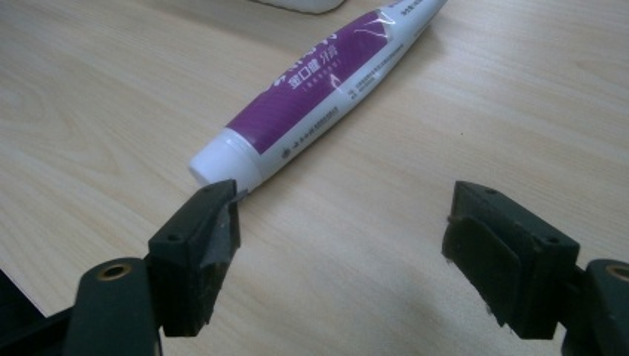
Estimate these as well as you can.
The white tube at pixel (312, 92) sits 15.0 centimeters from the camera.
From the lens, the spot at pixel (294, 79) is about 15.0 centimeters away.
The estimated depth of the spot at pixel (235, 74) from the camera is 20.1 centimeters.
The camera sees the spot at pixel (248, 325) at a depth of 12.2 centimeters.
The spot at pixel (294, 79) lies at a distance from the white tube at pixel (312, 92) of about 1.0 centimeters.
From where the picture was taken, the spot at pixel (471, 235) is about 8.6 centimeters away.
For the spot at pixel (260, 288) versus the spot at pixel (539, 137), the deeper object is the spot at pixel (539, 137).
